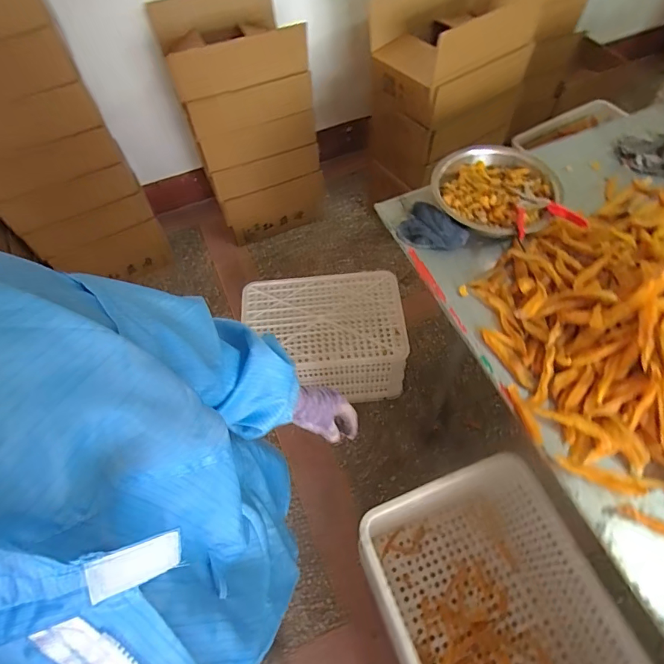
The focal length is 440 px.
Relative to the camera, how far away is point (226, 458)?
0.977ft

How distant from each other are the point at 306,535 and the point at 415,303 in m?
0.940

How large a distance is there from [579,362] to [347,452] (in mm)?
866

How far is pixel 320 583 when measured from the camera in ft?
4.269

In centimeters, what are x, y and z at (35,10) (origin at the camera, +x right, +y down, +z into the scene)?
(-72.7, -78.9, 108.7)

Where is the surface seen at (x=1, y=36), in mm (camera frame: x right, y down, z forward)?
(-859, -768, 1151)

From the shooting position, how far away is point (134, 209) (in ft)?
5.272

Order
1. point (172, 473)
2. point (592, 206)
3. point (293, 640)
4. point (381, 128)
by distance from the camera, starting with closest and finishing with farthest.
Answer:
1. point (172, 473)
2. point (592, 206)
3. point (293, 640)
4. point (381, 128)

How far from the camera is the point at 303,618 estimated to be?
125.6 centimetres

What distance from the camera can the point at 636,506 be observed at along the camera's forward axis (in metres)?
0.653

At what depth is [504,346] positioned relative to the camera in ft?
2.649

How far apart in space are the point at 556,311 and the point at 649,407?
207 mm

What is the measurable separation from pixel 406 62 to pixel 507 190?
1.023 m

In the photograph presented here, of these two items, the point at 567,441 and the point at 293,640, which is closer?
the point at 567,441

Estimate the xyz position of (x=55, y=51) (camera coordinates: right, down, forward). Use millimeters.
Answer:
(-760, -771, 1218)

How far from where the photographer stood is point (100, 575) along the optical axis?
18.9 cm

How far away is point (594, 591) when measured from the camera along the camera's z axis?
79.9 cm

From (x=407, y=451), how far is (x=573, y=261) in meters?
0.859

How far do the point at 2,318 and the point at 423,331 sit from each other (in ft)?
5.236

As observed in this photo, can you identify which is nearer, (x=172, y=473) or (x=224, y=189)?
(x=172, y=473)

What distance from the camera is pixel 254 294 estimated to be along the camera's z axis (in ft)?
4.771

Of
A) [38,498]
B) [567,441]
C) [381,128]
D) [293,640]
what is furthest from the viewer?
[381,128]

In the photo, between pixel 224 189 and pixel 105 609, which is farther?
pixel 224 189
